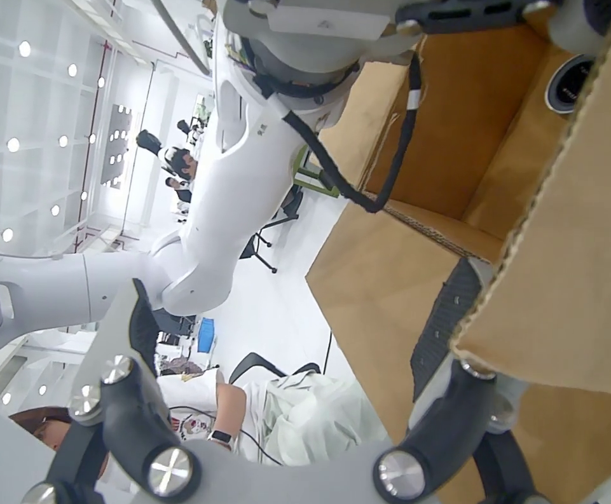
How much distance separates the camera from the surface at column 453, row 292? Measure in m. 0.092 meters
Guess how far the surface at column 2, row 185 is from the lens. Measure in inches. 163.7 inches
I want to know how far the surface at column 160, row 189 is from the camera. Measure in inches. 226.9 inches
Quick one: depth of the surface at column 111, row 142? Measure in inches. 222.2 inches
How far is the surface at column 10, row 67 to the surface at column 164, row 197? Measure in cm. 280.0 centimeters
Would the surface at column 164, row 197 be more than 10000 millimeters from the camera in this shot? no
